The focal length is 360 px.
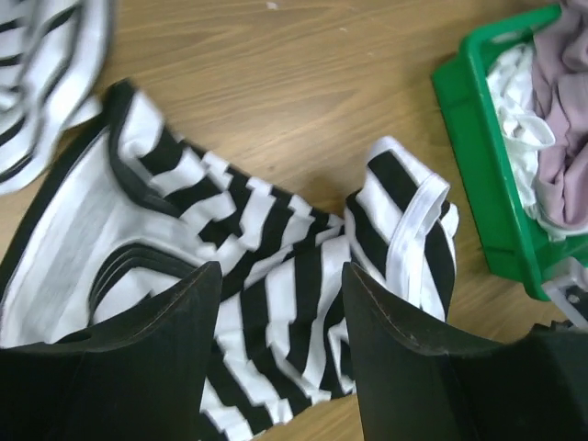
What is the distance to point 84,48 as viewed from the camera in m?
0.23

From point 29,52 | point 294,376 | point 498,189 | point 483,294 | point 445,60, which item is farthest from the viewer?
point 483,294

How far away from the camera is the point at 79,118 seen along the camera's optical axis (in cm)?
22.5

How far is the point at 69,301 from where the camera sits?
0.817 feet

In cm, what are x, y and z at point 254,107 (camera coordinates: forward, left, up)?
(28.9, 3.4, 9.5)

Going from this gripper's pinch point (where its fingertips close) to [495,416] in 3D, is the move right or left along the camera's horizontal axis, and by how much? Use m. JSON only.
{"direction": "right", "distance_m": 0.029}

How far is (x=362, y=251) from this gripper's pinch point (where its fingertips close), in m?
0.12

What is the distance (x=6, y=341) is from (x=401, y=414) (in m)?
0.28

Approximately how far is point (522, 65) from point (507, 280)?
227mm

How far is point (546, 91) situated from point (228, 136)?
1.080 feet

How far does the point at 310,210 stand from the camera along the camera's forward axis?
0.31 metres

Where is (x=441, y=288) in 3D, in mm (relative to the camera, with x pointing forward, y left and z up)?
(294, -119, -52)

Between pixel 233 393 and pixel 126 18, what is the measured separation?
0.943 ft

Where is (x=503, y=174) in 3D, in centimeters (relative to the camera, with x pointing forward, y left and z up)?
(30.1, -17.5, 4.3)

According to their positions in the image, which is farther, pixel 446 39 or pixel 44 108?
pixel 446 39

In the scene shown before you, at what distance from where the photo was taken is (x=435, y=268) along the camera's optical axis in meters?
0.28

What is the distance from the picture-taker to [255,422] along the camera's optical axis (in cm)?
28.6

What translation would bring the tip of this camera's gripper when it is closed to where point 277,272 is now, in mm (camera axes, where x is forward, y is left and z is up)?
(102, 7, -14)

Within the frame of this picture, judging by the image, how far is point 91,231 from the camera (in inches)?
9.93

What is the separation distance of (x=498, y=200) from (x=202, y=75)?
10.90 inches

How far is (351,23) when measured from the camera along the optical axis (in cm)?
31.6

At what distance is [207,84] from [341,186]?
13.9 centimetres

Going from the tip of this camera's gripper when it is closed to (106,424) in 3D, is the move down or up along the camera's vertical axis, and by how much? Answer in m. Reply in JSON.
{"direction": "down", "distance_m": 0.017}

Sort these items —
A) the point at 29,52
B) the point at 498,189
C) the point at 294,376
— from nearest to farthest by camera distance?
the point at 29,52 → the point at 294,376 → the point at 498,189

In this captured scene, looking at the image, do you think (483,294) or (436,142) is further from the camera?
(483,294)

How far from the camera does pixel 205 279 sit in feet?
0.40

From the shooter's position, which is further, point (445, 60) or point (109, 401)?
point (445, 60)
